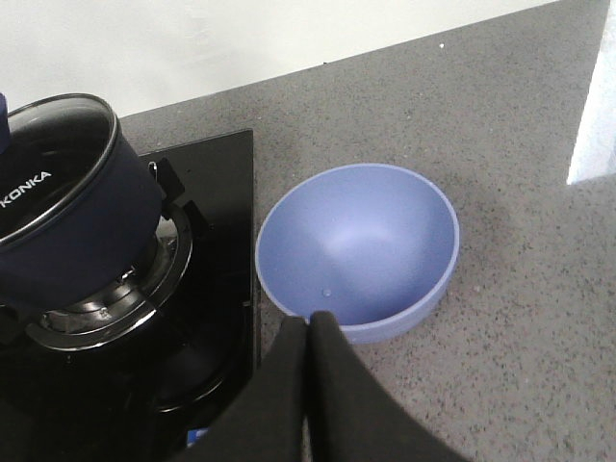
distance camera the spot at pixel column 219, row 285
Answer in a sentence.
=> The depth is 42.7 centimetres.
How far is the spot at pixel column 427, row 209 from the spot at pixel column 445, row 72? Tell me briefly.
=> Straight line: 25.6 centimetres.
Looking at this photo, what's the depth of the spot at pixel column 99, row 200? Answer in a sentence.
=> Its depth is about 33.6 centimetres.
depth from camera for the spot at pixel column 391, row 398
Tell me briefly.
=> Around 7.8 centimetres.
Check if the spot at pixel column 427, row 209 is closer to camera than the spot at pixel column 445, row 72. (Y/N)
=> Y
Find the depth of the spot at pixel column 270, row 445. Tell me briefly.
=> 6.4 centimetres, roughly.
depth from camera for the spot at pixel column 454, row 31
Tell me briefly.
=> 59.5 centimetres.
